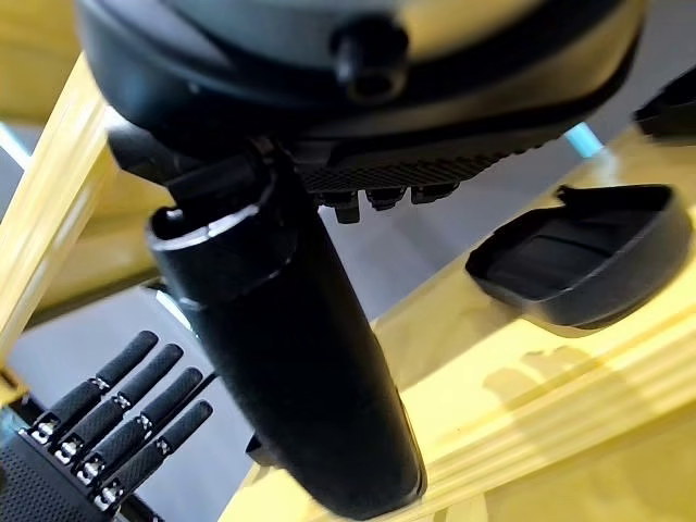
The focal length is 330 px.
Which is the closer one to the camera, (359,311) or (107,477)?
(359,311)

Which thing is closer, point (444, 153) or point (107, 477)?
point (444, 153)

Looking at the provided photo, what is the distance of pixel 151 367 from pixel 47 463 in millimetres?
82

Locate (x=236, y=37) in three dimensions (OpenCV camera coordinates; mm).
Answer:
(-15, -32, 45)

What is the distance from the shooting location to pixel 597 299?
0.715 feet

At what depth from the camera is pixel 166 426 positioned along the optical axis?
0.854 feet

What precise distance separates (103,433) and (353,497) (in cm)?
22.8

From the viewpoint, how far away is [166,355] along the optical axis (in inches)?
10.68

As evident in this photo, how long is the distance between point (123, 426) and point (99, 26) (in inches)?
10.60

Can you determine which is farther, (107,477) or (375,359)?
(107,477)

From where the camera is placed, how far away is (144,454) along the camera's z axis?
0.23 metres

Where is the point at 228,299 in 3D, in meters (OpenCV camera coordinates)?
(-0.022, 0.005, 0.060)

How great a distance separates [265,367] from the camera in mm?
67

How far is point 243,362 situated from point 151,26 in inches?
2.24

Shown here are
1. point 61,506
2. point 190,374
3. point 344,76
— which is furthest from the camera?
point 190,374

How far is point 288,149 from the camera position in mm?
62

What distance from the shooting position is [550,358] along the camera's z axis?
23.0 cm

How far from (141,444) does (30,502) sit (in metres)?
0.07

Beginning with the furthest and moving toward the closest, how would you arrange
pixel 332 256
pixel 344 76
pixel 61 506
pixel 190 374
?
1. pixel 190 374
2. pixel 61 506
3. pixel 332 256
4. pixel 344 76

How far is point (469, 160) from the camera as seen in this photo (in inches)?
2.80

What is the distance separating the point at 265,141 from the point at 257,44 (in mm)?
16

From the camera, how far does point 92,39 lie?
4.8 cm

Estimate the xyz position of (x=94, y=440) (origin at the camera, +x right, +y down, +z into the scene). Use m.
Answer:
(-0.174, 0.117, 0.223)
